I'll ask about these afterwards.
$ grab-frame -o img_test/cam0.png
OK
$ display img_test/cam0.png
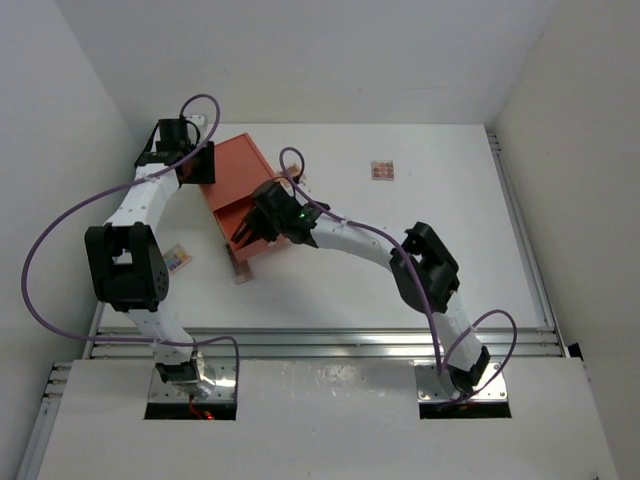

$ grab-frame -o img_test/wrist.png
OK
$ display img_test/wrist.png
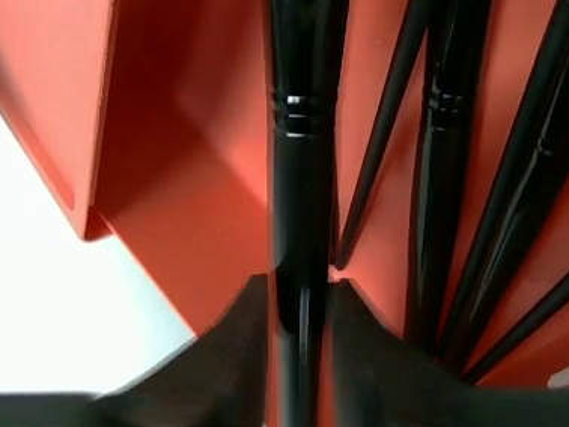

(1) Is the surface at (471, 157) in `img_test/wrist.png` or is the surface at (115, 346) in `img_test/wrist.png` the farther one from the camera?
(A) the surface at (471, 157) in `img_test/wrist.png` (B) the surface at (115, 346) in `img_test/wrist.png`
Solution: (B) the surface at (115, 346) in `img_test/wrist.png`
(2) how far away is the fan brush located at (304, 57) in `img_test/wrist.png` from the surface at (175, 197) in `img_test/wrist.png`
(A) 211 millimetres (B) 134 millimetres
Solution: (B) 134 millimetres
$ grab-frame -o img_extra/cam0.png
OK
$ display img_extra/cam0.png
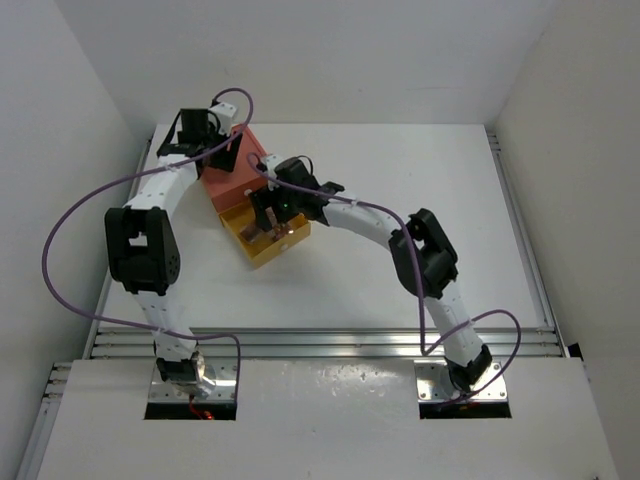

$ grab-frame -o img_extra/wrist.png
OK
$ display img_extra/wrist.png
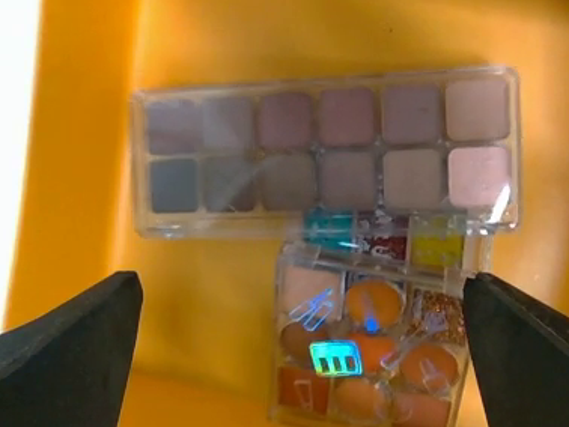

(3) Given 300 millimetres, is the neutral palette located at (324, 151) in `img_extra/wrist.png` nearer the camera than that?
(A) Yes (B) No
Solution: (A) Yes
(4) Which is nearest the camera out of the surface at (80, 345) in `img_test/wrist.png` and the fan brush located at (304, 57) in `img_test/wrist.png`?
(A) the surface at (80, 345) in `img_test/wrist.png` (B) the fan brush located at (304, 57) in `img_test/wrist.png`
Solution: (B) the fan brush located at (304, 57) in `img_test/wrist.png`
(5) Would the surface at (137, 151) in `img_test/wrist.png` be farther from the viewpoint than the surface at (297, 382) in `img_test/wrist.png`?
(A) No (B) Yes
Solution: (B) Yes
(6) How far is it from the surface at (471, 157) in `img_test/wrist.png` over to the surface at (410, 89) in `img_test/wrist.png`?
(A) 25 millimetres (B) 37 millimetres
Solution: (A) 25 millimetres
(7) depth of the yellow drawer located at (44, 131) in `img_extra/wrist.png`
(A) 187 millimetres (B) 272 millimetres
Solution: (A) 187 millimetres
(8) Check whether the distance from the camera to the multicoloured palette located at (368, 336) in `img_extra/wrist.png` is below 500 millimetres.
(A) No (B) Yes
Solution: (B) Yes
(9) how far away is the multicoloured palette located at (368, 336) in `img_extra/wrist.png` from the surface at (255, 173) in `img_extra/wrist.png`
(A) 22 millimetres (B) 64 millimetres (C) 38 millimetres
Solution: (B) 64 millimetres
